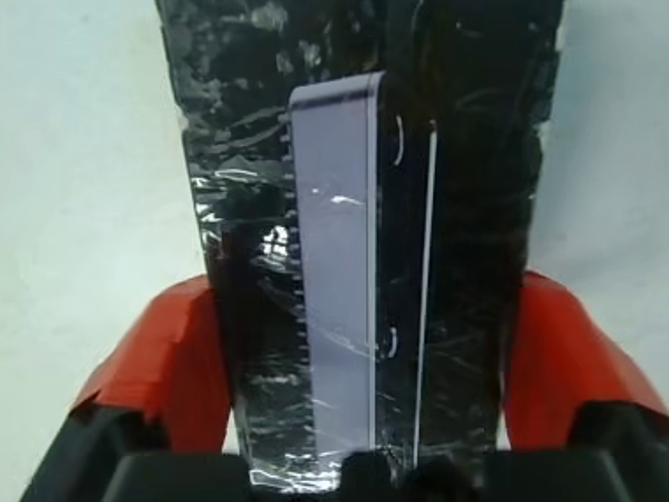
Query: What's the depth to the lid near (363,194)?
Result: 9.5 cm
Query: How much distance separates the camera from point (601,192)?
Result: 12.1 cm
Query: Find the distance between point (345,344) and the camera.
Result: 10.6 cm
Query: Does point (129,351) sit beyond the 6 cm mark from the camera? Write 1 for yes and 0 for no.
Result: 1
